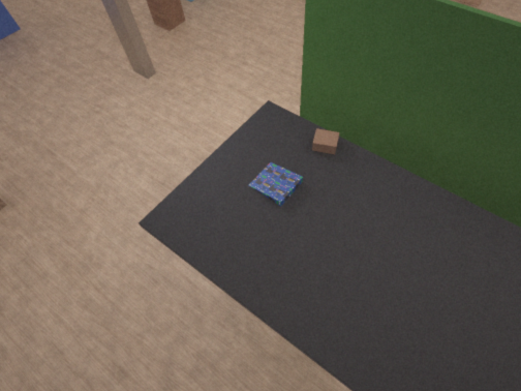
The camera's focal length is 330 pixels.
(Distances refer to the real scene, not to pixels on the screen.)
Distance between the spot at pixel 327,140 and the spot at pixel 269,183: 23 cm
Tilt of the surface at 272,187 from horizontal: 11 degrees
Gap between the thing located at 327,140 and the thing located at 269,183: 12 cm
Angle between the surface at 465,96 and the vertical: 0 degrees
